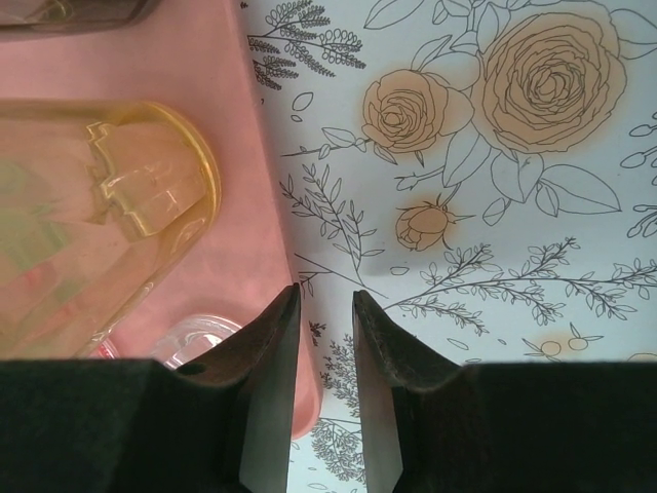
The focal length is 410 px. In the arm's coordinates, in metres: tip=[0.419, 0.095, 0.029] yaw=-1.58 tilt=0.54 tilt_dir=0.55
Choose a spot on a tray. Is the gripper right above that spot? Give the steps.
Tray: at (154, 51)
Where the gripper would land: (338, 277)
Offset right in the picture ≈ -0.066 m
Offset up in the picture ≈ 0.083 m
Picture right, in the arm's axes = (cos(yaw), sin(yaw)) = (cos(-1.58), sin(-1.58)) = (-0.009, -1.000)
Picture up, in the arm's axes = (-sin(yaw), cos(yaw)) = (1.000, -0.009)
Move = offset right · picture right + offset up · picture up = -0.066 · (-0.009, -1.000) + 0.083 · (1.000, -0.009) = (0.084, 0.065) m
New position = tip + move = (0.419, 0.095) + (0.084, 0.065) = (0.503, 0.160) m
Distance to move = √(0.084² + 0.065²) = 0.106 m
Lined up (within 0.02 m)? 0.106 ≥ 0.02, so no
